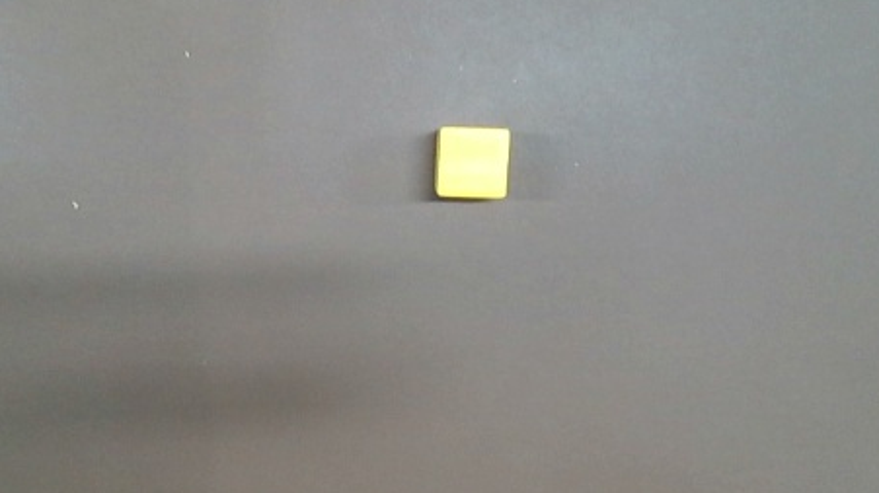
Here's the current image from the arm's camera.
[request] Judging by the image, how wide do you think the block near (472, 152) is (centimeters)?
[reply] roughly 5.0 centimeters
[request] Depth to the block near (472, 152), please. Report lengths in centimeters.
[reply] It's about 54.2 centimeters away.
